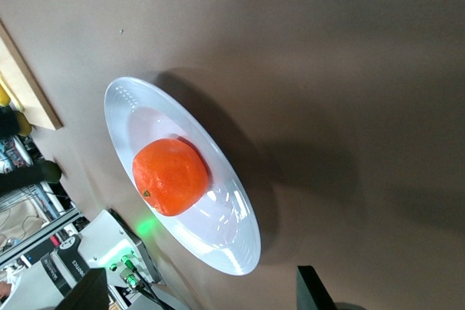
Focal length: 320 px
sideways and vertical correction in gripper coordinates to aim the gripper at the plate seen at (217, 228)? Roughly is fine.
Right by 1 cm; down by 3 cm

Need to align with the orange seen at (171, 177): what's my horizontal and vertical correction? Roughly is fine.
Left by 3 cm; up by 3 cm

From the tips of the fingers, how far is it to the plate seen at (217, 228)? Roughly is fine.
16 cm

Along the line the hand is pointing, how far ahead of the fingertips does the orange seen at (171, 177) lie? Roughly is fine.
12 cm

